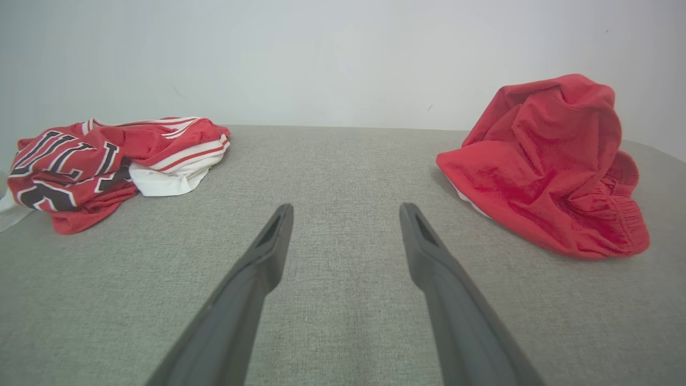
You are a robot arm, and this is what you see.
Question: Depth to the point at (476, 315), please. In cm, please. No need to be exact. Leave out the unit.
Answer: 6

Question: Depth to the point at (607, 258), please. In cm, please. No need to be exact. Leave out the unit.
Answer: 23

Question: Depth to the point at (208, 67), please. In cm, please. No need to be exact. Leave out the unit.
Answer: 57

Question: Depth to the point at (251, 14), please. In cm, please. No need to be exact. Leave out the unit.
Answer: 52

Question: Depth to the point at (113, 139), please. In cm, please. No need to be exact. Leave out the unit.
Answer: 27

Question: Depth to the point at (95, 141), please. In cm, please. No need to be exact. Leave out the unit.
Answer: 26

